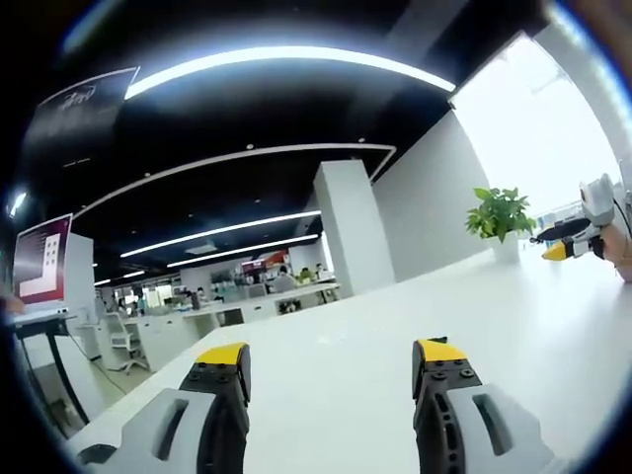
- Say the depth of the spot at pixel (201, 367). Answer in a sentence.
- I'd estimate 3.2 inches.
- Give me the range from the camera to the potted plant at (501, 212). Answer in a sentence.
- It's about 24.9 inches away.
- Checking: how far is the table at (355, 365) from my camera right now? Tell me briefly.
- 12.3 inches, roughly.
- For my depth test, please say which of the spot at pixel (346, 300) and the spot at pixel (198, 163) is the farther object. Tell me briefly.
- The spot at pixel (198, 163).
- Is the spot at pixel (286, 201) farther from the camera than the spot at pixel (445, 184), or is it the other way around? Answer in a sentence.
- The spot at pixel (286, 201) sits farther back.
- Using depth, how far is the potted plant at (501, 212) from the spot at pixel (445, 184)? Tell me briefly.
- About 75.0 inches, straight-line.
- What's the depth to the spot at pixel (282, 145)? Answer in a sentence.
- The spot at pixel (282, 145) sits about 92.9 inches away.
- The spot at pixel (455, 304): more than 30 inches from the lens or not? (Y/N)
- N.
